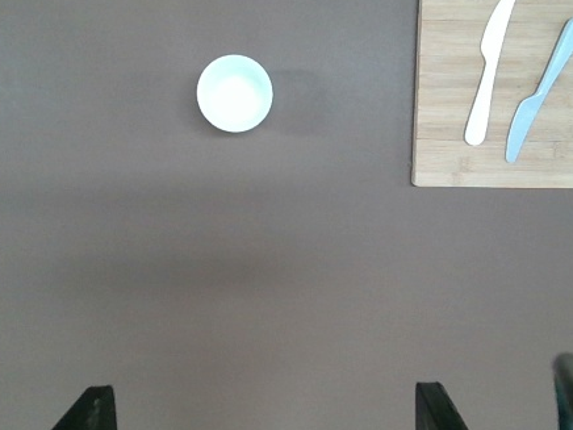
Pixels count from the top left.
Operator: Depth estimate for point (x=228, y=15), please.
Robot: 57.3 cm
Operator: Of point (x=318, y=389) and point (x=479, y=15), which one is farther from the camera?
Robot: point (x=318, y=389)
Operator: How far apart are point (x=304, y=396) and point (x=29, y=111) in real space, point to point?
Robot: 48.4 cm
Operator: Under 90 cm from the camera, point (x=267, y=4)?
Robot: yes
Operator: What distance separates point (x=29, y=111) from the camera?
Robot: 59.9 cm
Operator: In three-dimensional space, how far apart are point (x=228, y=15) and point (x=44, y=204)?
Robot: 31.5 cm
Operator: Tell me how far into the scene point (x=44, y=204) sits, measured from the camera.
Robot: 61.9 cm
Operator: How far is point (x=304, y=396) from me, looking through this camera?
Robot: 65.5 cm
